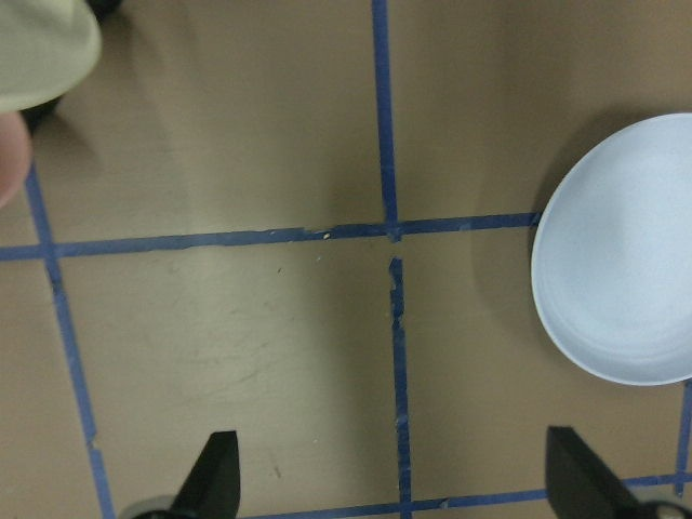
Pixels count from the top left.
What is the direct line distance between the spot at <3, 469> and the spot at <529, 416> in inches? Reply in plain English. Answer: It comes to 19.4 inches.
I'm wondering how far the spot at <482, 204> is from the spot at <215, 156>. Use inches. Reply in plain English. Answer: Roughly 8.7 inches.
What's the distance from my viewpoint to the spot at <276, 141> in inches? Reply in plain English. Answer: Depth: 15.9 inches.
How far is the spot at <215, 156> from where the picture was taken in inches? Reply in plain English. Answer: Looks like 16.0 inches.
The spot at <482, 204> is how far from the camera in inches? Reply in plain English. Answer: The camera is 16.2 inches from the spot at <482, 204>.
